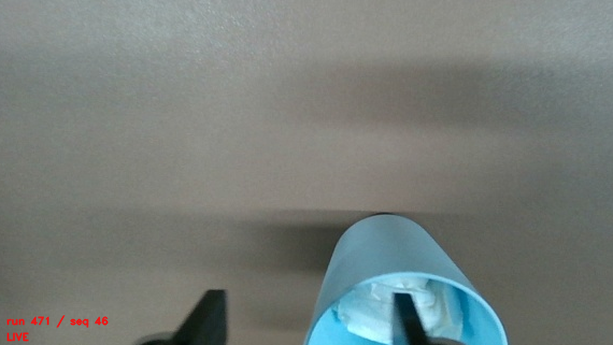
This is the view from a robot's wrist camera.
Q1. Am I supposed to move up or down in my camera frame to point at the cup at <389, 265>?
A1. Shift up, then it points at the cup at <389, 265>.

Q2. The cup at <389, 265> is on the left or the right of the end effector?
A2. I'm going with right.

